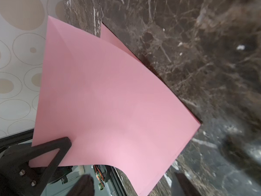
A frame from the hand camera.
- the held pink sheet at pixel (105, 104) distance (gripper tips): 10.5 centimetres
